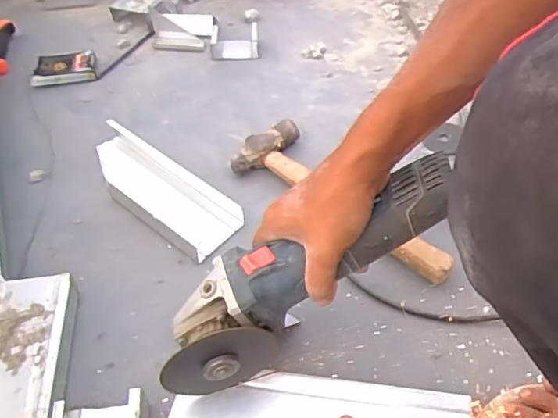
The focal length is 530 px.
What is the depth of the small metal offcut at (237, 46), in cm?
85.9
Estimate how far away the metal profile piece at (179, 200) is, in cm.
64.7
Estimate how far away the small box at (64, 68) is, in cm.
80.1
